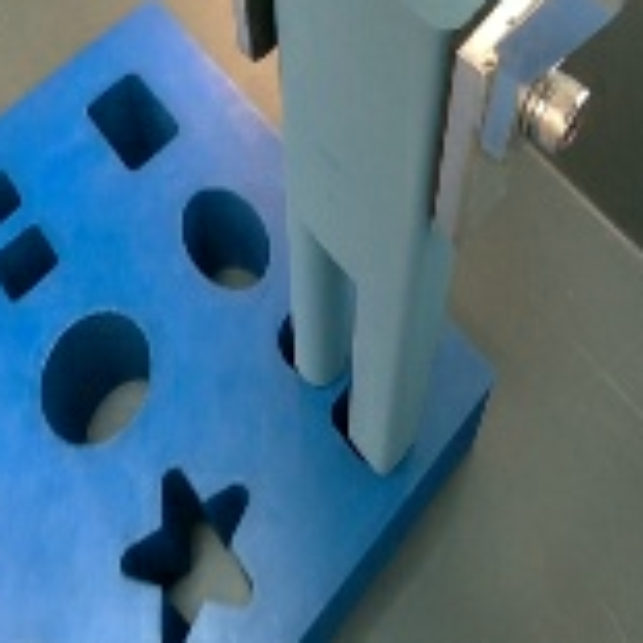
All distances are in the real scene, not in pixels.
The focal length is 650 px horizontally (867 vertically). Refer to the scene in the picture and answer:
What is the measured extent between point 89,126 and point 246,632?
0.188m

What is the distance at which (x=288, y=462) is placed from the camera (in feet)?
0.788

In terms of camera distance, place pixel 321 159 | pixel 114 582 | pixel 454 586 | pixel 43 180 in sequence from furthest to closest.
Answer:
pixel 43 180 > pixel 454 586 > pixel 114 582 > pixel 321 159

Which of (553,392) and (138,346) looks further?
(553,392)

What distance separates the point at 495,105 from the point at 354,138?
3.9 centimetres

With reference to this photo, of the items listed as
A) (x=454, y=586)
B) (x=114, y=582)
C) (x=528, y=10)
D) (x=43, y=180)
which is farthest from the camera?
(x=43, y=180)

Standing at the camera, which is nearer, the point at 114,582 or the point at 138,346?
the point at 114,582

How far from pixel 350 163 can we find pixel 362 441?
0.096 m

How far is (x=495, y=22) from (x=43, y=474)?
0.206m

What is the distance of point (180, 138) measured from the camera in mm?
297

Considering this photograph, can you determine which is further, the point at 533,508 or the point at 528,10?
the point at 533,508

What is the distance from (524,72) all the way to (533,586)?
20.6 centimetres

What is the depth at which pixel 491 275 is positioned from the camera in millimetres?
321

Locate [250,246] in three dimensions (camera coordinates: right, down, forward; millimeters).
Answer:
(-33, -27, 304)

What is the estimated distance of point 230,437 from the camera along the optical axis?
0.800ft

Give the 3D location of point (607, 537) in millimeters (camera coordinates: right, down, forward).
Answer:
(119, 67, 273)

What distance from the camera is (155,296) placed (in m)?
0.267

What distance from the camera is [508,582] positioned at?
0.269 meters

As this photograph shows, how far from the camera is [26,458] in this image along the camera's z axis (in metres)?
0.244

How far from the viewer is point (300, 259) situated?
0.650ft

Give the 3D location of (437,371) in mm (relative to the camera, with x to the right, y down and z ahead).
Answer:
(45, 14, 250)

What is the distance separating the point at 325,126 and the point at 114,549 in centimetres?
14.6

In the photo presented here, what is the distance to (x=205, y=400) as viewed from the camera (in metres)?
0.250
